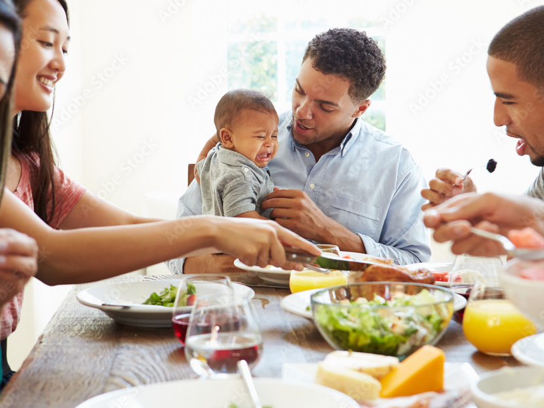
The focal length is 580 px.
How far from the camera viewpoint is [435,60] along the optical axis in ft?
14.0

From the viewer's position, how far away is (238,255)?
4.03 ft

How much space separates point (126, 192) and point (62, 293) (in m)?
0.92

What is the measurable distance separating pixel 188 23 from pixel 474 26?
207cm

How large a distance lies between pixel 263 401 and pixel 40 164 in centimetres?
117

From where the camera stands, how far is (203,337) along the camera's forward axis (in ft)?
2.57

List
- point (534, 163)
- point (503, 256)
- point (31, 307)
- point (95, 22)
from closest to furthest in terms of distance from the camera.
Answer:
point (503, 256)
point (534, 163)
point (31, 307)
point (95, 22)

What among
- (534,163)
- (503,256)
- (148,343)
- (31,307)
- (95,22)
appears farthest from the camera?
(95,22)

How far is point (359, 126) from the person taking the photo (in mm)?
2366

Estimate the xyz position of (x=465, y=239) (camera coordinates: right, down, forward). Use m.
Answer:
(0.34, 0.06, 1.02)

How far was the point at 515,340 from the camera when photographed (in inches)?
37.2

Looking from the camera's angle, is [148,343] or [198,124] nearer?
[148,343]

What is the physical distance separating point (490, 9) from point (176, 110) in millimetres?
2375

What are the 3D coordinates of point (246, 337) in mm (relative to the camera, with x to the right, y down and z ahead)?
(-34, 182, 791)

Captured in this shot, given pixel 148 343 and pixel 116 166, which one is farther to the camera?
pixel 116 166

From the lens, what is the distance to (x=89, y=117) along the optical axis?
420 cm

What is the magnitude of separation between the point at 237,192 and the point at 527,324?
4.01ft

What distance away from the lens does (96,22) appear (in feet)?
13.6

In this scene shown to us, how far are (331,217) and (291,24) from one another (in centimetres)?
267

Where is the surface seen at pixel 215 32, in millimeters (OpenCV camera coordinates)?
(-423, -1284, 4339)

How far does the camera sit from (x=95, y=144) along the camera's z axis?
13.8 feet

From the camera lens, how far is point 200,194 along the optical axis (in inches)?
91.2
